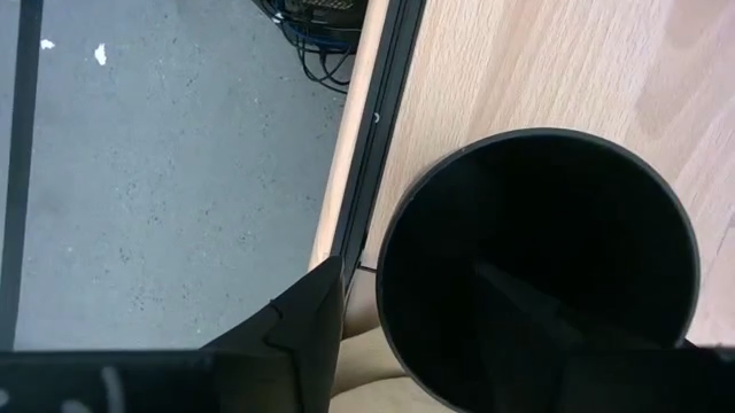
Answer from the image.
> whats the distance gripper tips -> the dark cup
Give it in centimetres.
6.2
